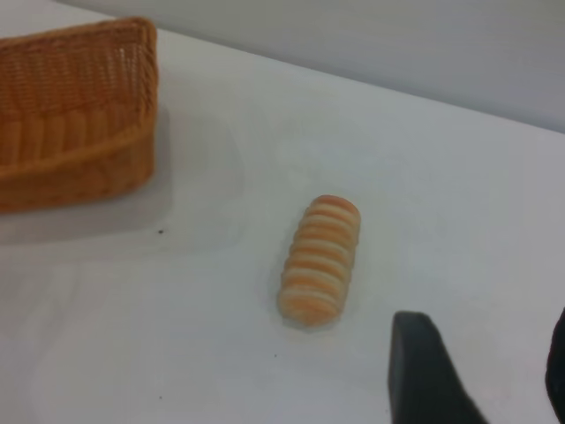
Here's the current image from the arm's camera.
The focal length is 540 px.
the bread width across: 6.3 cm
depth to the bread: 50.4 cm
